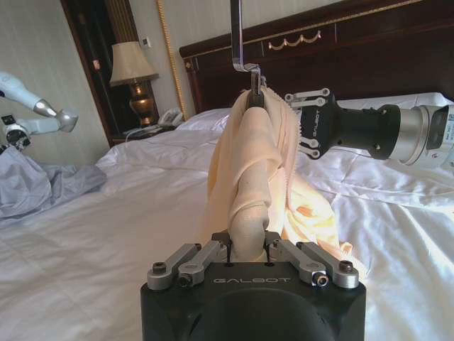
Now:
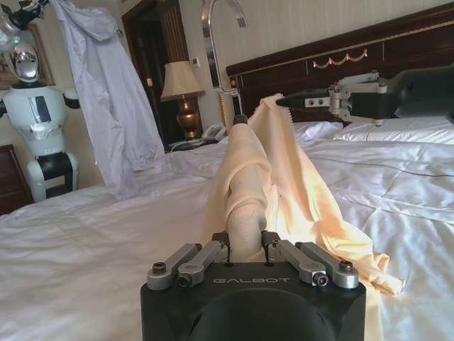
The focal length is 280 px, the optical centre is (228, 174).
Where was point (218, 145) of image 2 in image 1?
[176, 132]
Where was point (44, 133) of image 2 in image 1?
out of view
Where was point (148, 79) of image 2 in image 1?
[95, 61]
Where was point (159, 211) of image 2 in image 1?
[115, 210]
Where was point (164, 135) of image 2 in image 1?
[118, 122]
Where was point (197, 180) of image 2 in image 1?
[155, 172]
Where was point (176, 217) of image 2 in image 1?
[134, 215]
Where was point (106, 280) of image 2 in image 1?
[58, 297]
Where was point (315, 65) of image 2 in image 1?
[270, 46]
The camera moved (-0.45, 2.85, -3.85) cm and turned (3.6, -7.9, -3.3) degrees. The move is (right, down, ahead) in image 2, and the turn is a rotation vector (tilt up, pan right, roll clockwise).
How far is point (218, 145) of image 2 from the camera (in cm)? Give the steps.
Same point in image 1: (176, 132)
Lens distortion: small
With the camera's turn undone = (176, 132) rotated by (-3.6, 7.9, 3.3) degrees = (217, 149)
Shift in y = 149 − 145 = 4 px, too small to triangulate
Depth ≈ 185.9 cm
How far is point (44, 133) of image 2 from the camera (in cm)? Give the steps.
Same point in image 1: out of view, so can't triangulate
Depth ≈ 156.8 cm
